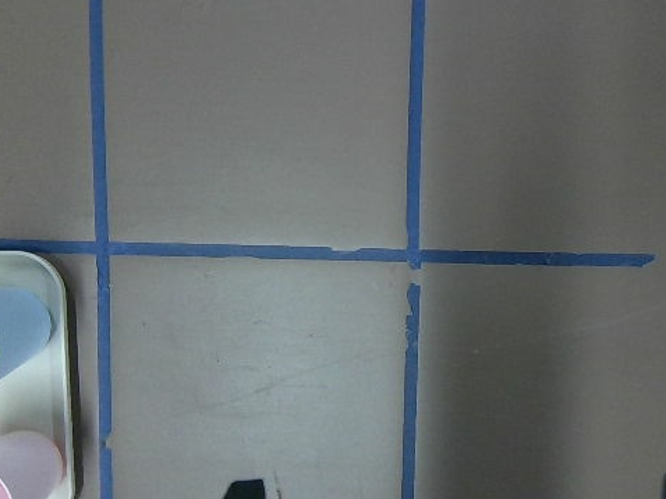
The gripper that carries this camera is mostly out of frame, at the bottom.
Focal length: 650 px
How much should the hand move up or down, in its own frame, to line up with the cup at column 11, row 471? Go 4.7 in down.
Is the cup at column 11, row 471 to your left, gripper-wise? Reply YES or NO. YES
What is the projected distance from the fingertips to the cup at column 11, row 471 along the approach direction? Around 10.5 in to go.
